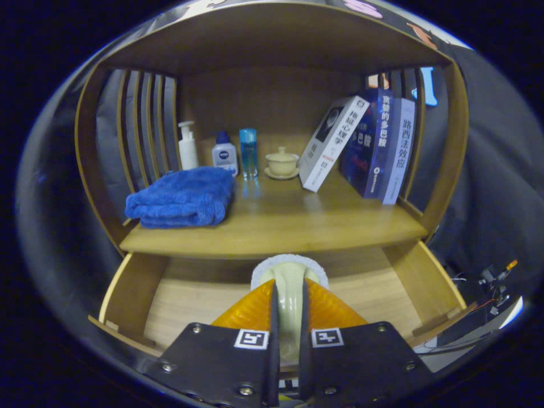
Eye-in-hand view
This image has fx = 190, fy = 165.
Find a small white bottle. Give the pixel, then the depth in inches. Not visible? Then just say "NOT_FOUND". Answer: (224, 153), 17.3 in
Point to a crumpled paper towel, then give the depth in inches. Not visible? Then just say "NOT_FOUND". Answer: NOT_FOUND
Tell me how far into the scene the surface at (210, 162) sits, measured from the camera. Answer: around 20.5 in
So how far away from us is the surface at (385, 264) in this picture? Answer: around 12.4 in
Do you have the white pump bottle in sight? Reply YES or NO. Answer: YES
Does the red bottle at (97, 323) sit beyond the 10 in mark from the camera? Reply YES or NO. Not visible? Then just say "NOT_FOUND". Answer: NOT_FOUND
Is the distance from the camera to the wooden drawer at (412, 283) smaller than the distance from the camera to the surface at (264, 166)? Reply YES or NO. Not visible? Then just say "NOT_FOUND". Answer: YES
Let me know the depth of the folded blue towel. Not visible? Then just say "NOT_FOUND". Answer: around 10.2 in
